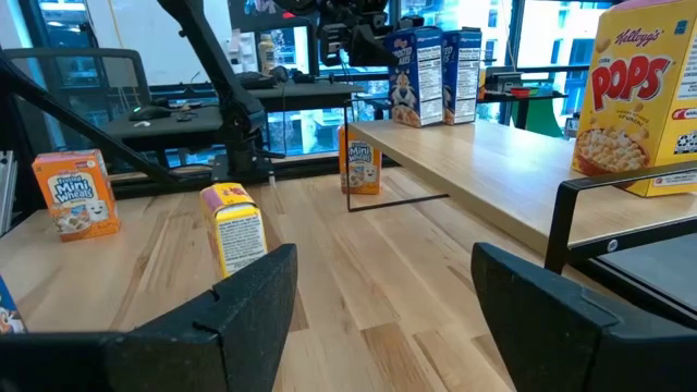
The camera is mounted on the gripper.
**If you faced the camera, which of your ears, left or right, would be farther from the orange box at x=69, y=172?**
left

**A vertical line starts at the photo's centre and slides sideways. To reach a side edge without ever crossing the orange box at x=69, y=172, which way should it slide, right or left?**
right

